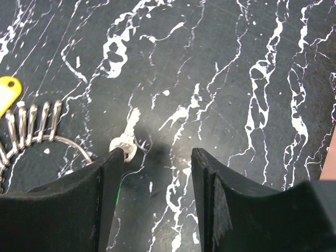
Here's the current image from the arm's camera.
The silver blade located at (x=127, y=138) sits 7.9 inches from the camera.
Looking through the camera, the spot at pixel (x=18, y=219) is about 1.8 inches away.
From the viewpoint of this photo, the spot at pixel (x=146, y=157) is 8.0 inches away.
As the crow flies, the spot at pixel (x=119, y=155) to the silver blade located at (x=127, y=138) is 2.8 inches.
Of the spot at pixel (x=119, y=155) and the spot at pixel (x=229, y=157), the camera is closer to the spot at pixel (x=119, y=155).
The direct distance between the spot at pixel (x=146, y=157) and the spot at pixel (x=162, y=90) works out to 2.7 inches.
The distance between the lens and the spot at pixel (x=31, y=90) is 7.5 inches.
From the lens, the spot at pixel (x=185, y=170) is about 8.2 inches away.
